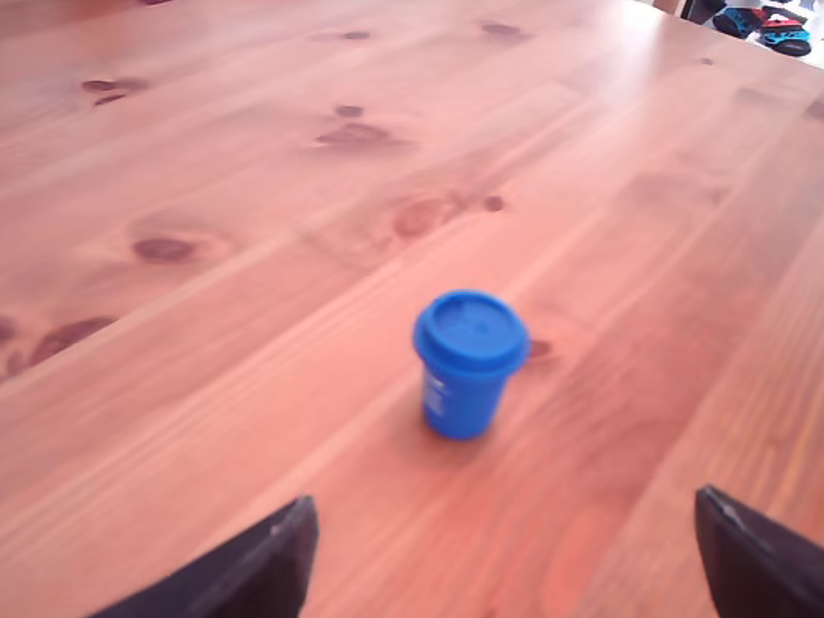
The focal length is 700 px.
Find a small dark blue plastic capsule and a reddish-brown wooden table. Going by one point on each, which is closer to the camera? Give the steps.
Small dark blue plastic capsule: at (467, 365), depth ≈ 20.8 cm
Reddish-brown wooden table: at (206, 164), depth ≈ 33.5 cm
Comparison: 20.8 < 33.5
Answer: small dark blue plastic capsule
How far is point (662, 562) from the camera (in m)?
0.21
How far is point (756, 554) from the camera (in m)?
0.10
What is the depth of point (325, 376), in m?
0.25
